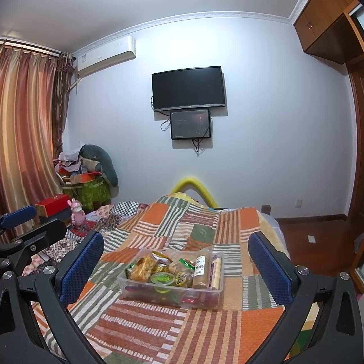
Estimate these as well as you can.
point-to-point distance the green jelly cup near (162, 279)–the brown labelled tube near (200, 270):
0.09 m
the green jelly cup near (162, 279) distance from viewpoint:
0.36 m
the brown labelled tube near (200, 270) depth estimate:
0.36 m
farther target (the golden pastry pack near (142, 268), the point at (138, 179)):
the point at (138, 179)
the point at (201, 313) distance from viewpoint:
0.31 m
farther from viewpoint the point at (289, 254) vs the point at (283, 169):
the point at (283, 169)
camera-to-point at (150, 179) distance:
1.93 m
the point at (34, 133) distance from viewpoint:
1.35 m
